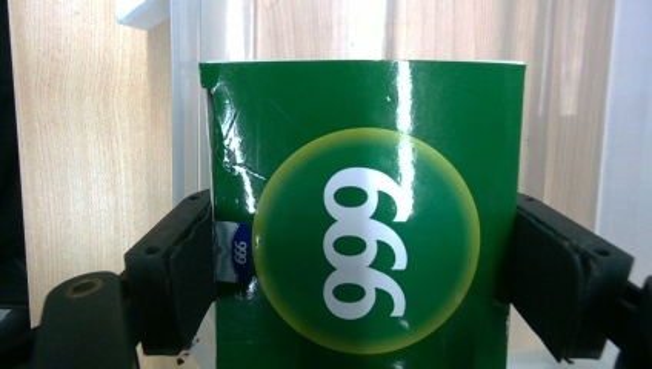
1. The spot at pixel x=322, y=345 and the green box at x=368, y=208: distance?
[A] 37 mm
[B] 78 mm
[A] 37 mm
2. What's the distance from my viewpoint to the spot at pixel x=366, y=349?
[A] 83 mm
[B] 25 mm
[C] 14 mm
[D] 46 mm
[A] 83 mm
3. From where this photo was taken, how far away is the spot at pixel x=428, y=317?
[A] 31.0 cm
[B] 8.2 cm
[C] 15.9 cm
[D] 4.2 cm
[B] 8.2 cm
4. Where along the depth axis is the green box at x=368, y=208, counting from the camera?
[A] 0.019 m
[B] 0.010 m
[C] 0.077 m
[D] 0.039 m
[C] 0.077 m
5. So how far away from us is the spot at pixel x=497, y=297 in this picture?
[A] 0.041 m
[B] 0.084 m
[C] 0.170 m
[B] 0.084 m
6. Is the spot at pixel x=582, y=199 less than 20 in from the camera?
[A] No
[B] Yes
[B] Yes
